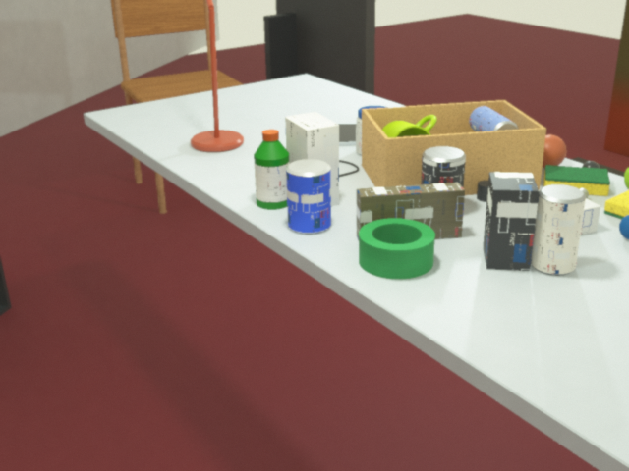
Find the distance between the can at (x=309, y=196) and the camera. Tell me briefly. Looks like 1.25 m.
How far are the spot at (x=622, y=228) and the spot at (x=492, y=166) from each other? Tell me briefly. About 0.27 m.
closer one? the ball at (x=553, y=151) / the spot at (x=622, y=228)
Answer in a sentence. That would be the spot at (x=622, y=228).
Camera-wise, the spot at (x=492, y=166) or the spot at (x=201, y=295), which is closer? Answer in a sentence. The spot at (x=492, y=166) is the nearer one.
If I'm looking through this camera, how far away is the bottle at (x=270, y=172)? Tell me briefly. Around 1.35 m.
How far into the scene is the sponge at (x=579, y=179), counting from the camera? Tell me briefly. Estimated at 1.41 m.
